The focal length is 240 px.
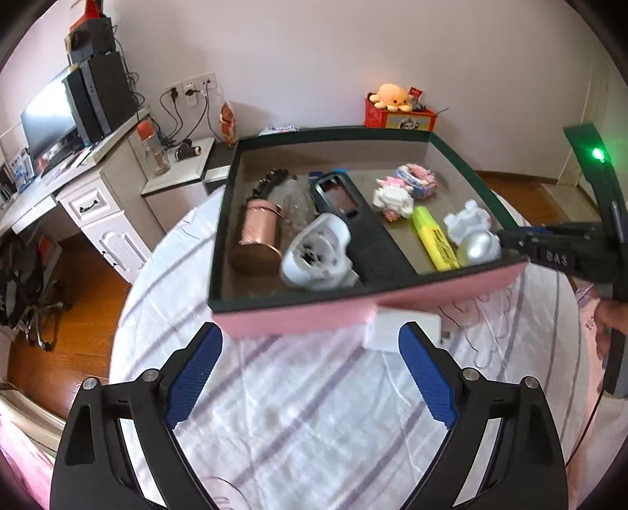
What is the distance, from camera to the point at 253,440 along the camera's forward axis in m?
0.130

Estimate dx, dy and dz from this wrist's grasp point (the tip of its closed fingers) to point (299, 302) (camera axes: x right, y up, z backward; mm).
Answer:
(-5, 8, -15)

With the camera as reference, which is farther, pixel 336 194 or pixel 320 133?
pixel 320 133

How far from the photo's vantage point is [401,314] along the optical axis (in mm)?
151

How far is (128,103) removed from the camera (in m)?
0.685

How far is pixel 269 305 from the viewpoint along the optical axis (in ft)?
0.473

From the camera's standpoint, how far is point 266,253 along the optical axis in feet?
0.619

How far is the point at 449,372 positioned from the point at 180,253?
0.840 ft

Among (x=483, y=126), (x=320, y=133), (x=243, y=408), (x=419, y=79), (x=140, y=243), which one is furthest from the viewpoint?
(x=483, y=126)

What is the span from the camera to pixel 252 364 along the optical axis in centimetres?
16.7

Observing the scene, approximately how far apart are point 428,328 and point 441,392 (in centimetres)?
8.7

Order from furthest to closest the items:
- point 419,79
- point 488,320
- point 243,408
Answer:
point 419,79 > point 488,320 > point 243,408

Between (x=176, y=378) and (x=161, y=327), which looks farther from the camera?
(x=161, y=327)

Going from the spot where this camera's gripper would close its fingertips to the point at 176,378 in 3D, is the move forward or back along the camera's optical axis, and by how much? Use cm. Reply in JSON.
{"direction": "back", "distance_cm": 6.4}

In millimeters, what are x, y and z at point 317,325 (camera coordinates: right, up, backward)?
(7, -48, -170)

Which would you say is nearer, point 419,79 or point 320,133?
point 320,133

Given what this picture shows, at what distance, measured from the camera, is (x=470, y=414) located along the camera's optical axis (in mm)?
48

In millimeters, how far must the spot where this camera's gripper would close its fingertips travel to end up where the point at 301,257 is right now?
56

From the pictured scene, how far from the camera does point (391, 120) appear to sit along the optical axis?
3.093 feet

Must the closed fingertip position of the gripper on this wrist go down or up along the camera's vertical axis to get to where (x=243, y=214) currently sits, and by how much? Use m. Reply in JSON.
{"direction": "up", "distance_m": 0.074}

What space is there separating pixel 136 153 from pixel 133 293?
914mm

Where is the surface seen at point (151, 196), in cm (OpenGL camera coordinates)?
(-66.2, 26.0, -84.9)

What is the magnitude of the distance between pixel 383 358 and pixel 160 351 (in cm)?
18.4

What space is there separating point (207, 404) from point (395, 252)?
0.639 ft

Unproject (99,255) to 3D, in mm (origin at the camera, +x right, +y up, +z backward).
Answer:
(-1409, 15, -1190)

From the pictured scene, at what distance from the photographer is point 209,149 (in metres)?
0.971

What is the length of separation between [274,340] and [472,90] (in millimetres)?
1699
